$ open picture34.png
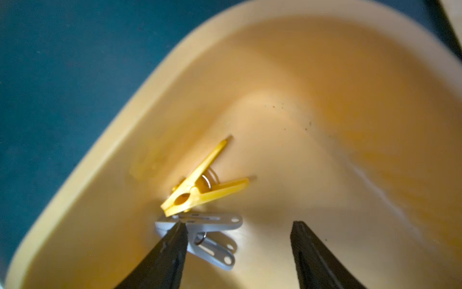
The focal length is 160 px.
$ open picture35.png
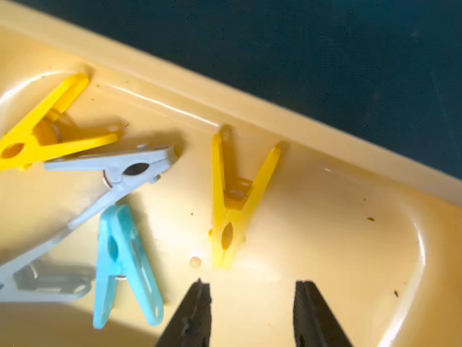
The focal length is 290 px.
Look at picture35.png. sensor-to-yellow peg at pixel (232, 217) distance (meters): 0.132
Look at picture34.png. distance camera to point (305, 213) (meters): 0.108
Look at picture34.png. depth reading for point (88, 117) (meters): 0.118
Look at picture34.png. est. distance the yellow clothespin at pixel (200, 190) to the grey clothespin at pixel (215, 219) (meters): 0.023
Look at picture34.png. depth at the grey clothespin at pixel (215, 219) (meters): 0.110
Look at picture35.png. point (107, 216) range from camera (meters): 0.136
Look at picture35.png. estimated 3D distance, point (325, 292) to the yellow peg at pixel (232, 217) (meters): 0.063
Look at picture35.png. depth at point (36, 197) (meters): 0.144
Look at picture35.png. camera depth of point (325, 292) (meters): 0.150
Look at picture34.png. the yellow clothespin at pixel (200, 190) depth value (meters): 0.105
